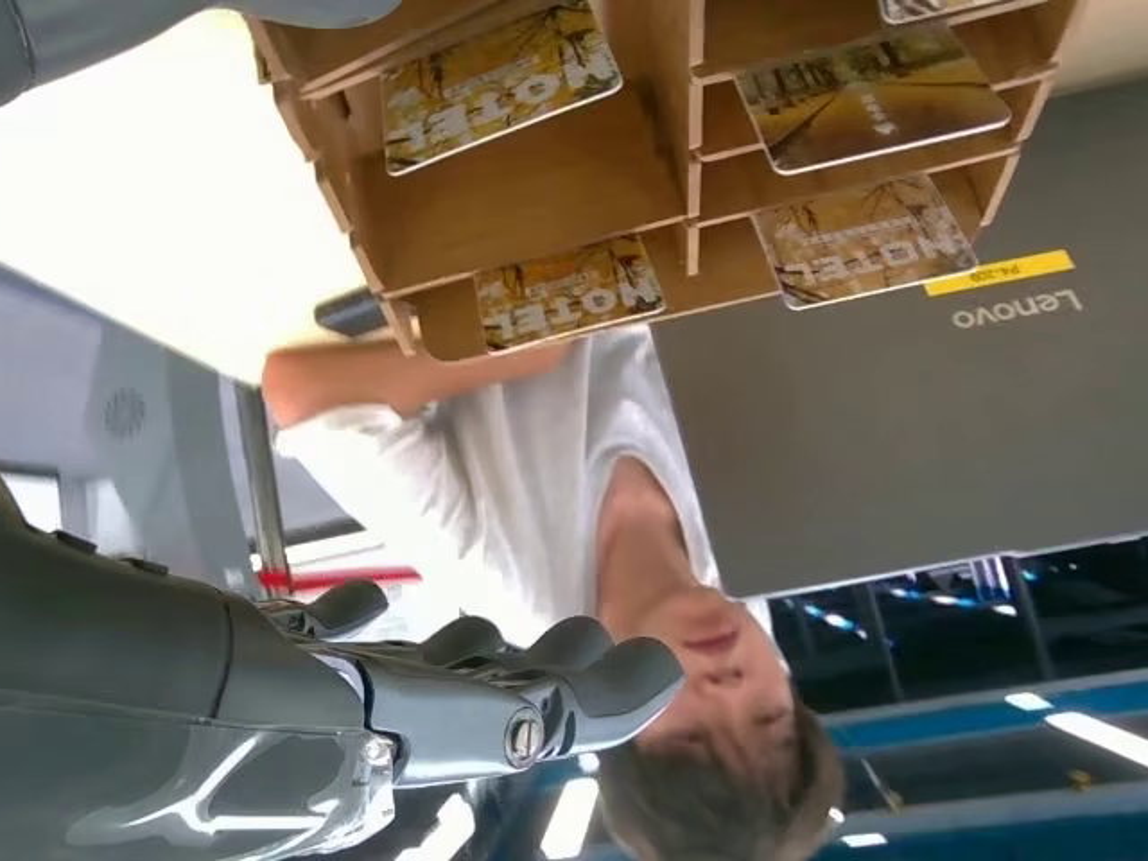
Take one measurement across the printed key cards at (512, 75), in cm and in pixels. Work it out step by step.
True size ≈ 5.1 cm
Opposite edges: (381, 126), (605, 39)
Apparent size = √((605 - 381)² + (126 - 39)²) = 240 px
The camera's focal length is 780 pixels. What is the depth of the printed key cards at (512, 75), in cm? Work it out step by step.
Depth = focal length × true size / apparent size = 780 × 5.1 / 240 = 16.6 cm
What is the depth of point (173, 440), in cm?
137.1
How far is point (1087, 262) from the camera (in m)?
0.376
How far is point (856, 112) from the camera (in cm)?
17.3
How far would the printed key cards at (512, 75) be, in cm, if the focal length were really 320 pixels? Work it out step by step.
Depth = focal length × true size / apparent size = 320 × 5.1 / 240 = 6.8 cm
